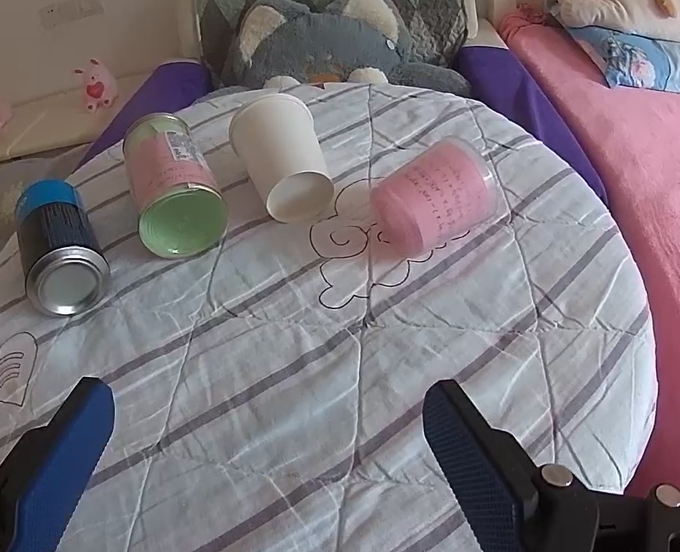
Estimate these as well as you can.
### Let me know the depth of the pink cup at 436,200.
27.8 centimetres

### what is distance of the point at 55,90 to the camera
131.2 centimetres

### Tell me how far into the scene the striped quilt at 311,388 sits, measured from the camera.
25.0 centimetres

### What's the camera's distance to the white paper cup at 284,157?
32.2 centimetres

